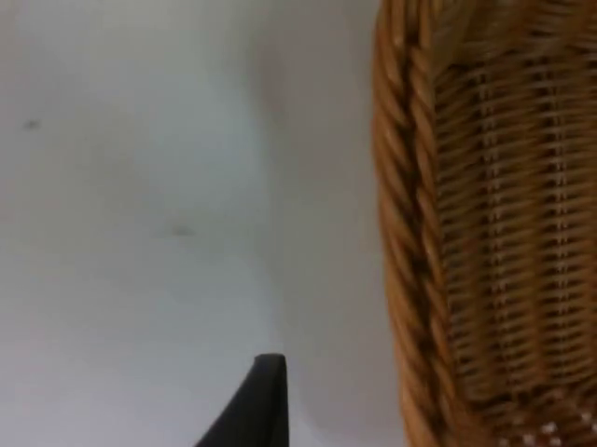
* **the surface at (x=111, y=401) → the surface at (x=249, y=336) length (centimeters):** 5.5
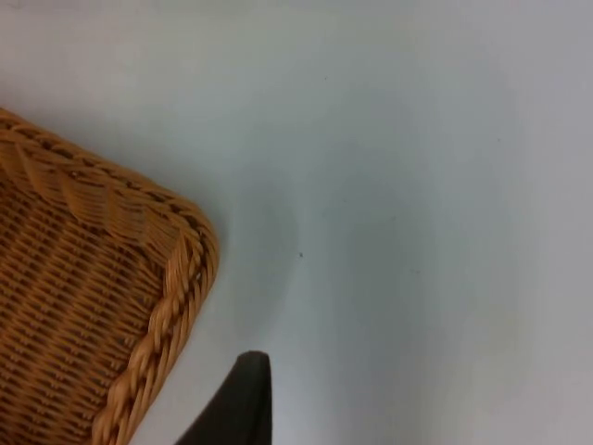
* **the surface at (x=297, y=237) → the surface at (x=303, y=249) length (centimeters):** 0.9
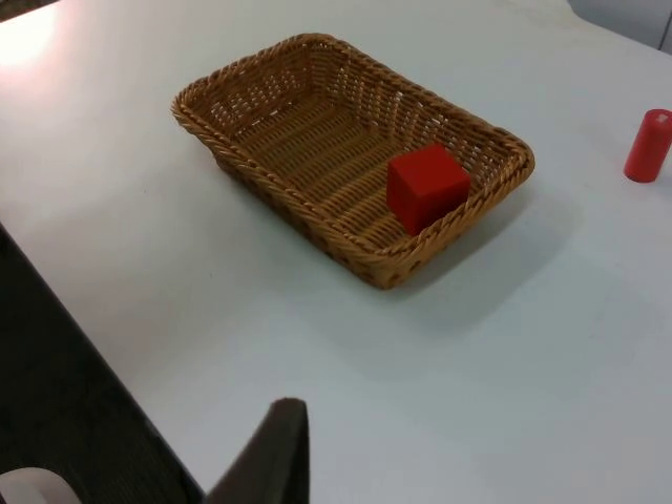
* **the surface at (x=436, y=166) → the surface at (x=111, y=357) length (centimeters):** 28.3
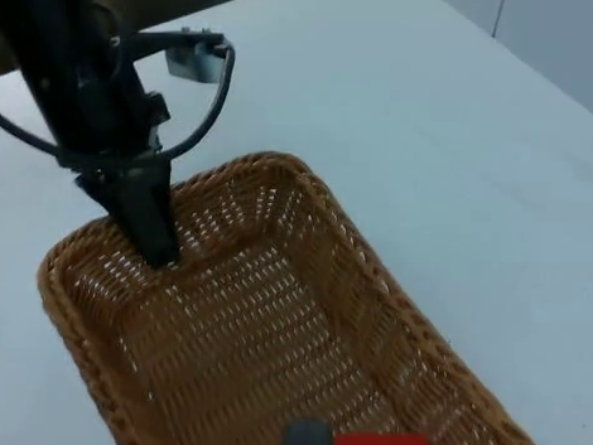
* **the surface at (x=152, y=222) → the surface at (x=485, y=57) length (centimeters):** 52.9
